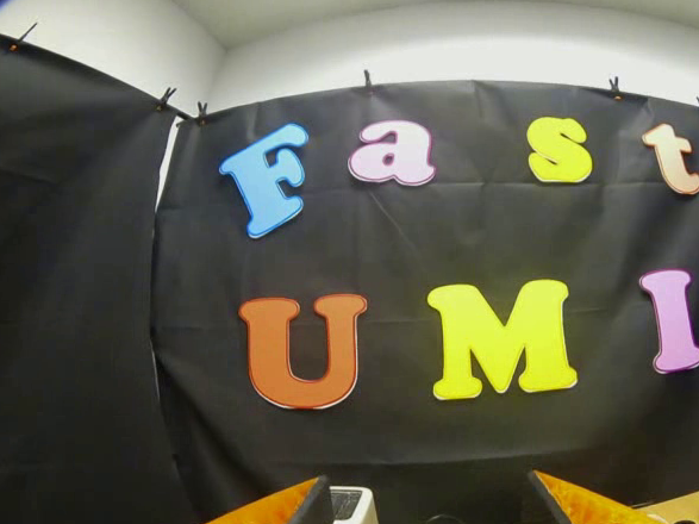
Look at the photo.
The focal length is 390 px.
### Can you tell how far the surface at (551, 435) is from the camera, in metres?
0.676

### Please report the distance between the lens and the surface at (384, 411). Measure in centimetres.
77.1

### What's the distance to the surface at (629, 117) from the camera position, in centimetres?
82.4

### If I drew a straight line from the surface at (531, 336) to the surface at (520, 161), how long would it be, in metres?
0.495

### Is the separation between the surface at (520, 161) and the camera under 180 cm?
yes

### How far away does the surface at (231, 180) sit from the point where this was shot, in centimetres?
98.1

